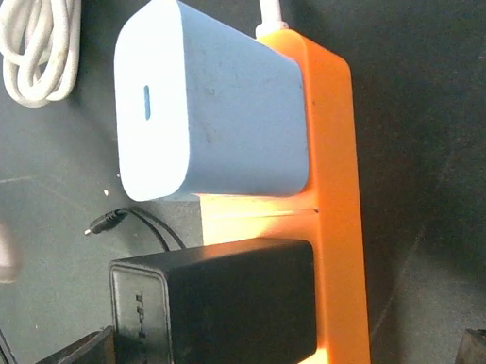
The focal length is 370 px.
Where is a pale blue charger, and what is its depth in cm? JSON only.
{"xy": [217, 113], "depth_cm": 8.0}
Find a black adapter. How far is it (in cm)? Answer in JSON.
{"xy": [217, 323], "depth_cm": 8.2}
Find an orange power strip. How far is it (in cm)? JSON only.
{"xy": [334, 183], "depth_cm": 11.3}
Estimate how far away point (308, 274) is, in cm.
10.5
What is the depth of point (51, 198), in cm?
27.0
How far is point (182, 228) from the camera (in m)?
0.188
